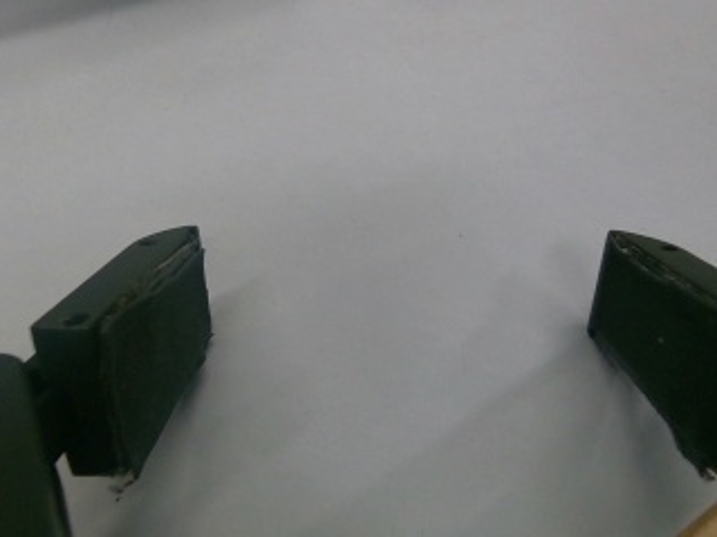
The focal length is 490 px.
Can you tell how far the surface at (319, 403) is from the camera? 0.094 metres.
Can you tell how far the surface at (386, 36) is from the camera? 0.164 metres.
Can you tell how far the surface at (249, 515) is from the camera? 0.083 metres.
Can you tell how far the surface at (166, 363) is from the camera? 0.076 metres.
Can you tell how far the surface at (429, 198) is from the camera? 0.124 metres.
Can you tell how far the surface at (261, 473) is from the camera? 0.087 metres.
